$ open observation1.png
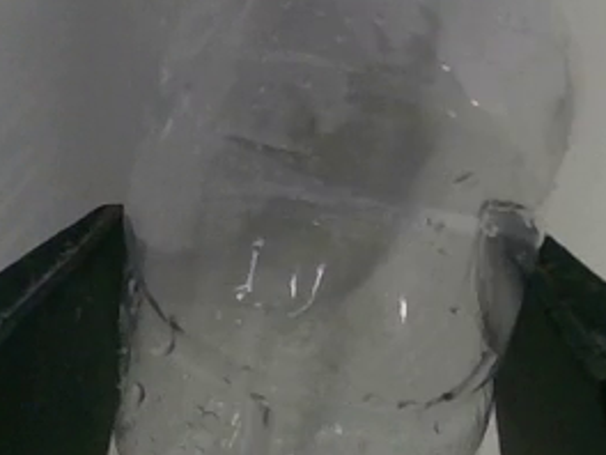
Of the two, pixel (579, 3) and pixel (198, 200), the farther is pixel (579, 3).
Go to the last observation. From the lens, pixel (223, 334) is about 13.5 cm away.
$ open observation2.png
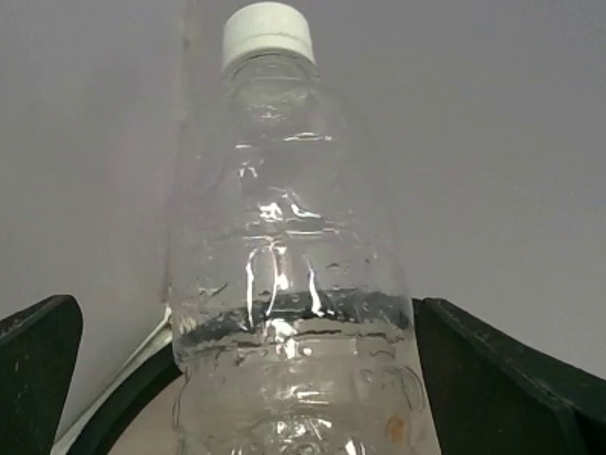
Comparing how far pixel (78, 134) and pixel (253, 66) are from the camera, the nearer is pixel (253, 66).
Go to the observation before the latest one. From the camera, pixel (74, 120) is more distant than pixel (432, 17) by 2.1 cm.
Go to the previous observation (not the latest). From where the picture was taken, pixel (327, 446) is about 13.9 cm away.
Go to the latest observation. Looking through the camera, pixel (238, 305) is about 12.8 cm away.
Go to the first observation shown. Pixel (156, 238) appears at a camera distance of 13.8 cm.
